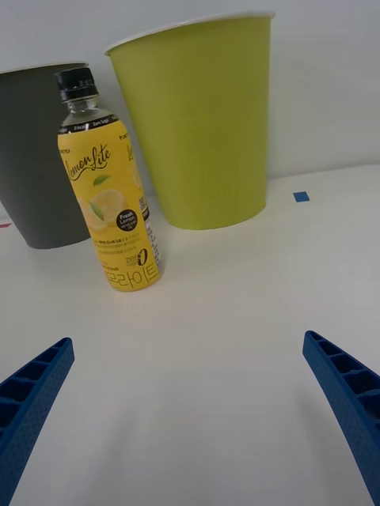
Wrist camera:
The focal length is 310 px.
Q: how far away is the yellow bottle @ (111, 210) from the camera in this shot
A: 282 mm
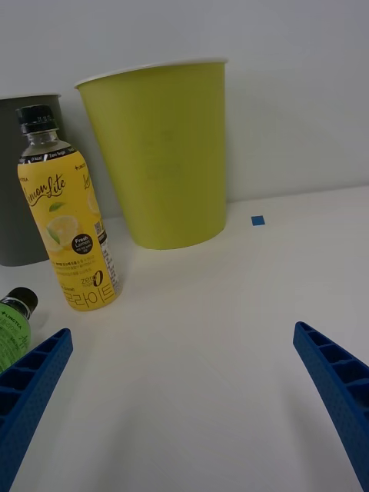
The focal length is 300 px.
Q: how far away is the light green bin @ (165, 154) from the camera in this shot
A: 370 mm
